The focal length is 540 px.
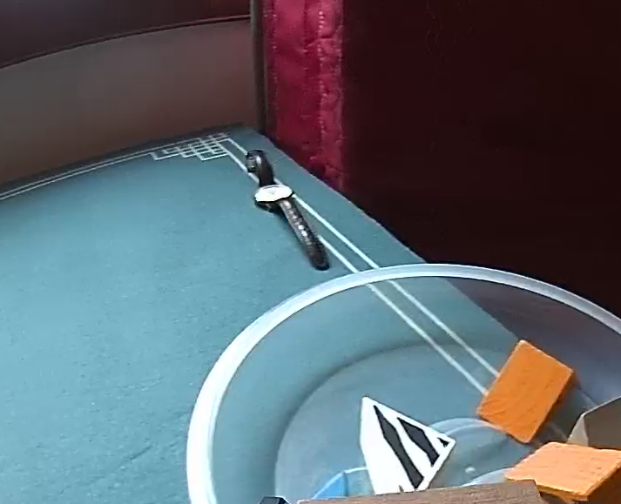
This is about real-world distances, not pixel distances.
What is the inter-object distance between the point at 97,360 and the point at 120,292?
0.214 feet

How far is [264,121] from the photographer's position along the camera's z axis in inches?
22.62

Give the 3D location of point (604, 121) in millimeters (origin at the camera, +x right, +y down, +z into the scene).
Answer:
(320, -164, 533)

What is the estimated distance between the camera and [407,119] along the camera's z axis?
1.433 ft

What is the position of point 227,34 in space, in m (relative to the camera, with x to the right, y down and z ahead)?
(-0.106, -0.259, 0.596)

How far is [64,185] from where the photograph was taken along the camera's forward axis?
1.605 feet

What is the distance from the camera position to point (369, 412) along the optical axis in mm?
201

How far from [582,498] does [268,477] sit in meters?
0.127

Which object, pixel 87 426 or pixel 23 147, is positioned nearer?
pixel 87 426

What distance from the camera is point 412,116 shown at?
43.6 cm

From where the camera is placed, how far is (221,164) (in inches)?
20.10

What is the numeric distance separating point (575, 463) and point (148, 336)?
0.232 metres

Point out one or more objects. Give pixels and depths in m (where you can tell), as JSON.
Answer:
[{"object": "clear plastic bowl", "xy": [469, 272]}, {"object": "grey-brown block", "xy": [603, 427], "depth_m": 0.197}, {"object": "black-and-white striped wedge", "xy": [402, 443], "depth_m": 0.186}, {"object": "wristwatch", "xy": [291, 209], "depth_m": 0.387}]

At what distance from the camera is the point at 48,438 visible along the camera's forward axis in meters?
0.232

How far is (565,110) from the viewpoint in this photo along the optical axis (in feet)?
1.632

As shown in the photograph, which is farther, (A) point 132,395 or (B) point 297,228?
(B) point 297,228

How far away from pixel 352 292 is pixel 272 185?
19.5 cm

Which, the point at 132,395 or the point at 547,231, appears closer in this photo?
the point at 132,395
